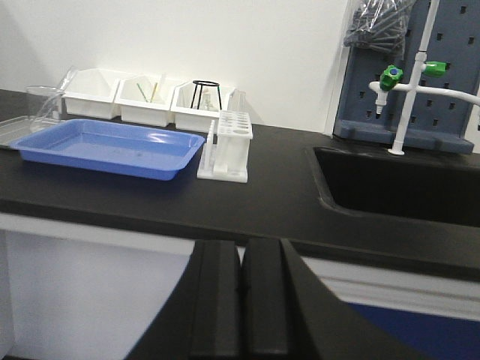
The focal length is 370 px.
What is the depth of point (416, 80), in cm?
101.3
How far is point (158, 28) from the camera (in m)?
1.188
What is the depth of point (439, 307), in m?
0.576
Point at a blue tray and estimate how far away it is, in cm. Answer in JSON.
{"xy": [142, 151], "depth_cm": 83.0}
